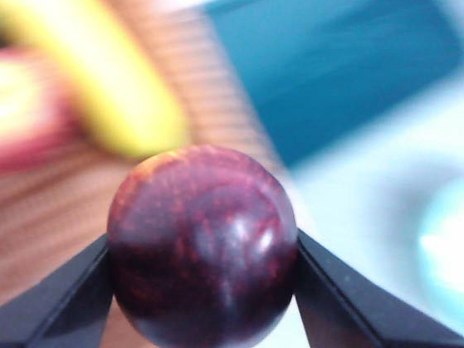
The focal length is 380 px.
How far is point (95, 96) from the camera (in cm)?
23.7
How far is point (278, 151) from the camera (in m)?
0.297
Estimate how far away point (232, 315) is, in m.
0.090
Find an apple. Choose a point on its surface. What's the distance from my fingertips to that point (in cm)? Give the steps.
Where the fingertips would meet: at (207, 239), depth: about 12.3 cm
Apple: at (202, 232), depth: about 8.8 cm
Ahead = object depth - fingertip depth = 8.8 - 12.3 = -3.5 cm
Right of the fingertips: about -0.1 cm
Down from the fingertips: about -1.0 cm
Total distance = sqrt(ahead^2 + right^2 + down^2) = sqrt((-3.5)^2 + (-0.1)^2 + (-1.0)^2) = 3.6 cm
